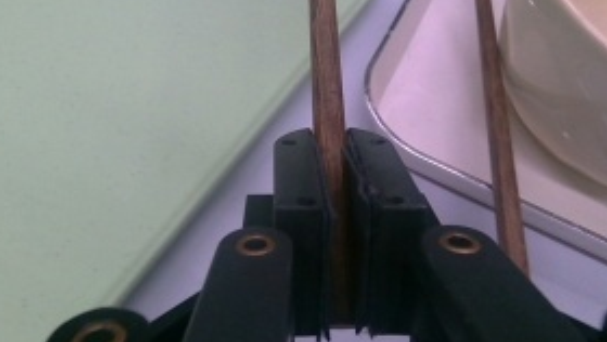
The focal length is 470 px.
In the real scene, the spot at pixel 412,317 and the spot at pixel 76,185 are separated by 12.1 centimetres, point to point.
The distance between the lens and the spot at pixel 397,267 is 7.8 centimetres.
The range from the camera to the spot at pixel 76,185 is 15.4 centimetres.
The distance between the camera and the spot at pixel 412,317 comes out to 7.8 centimetres.
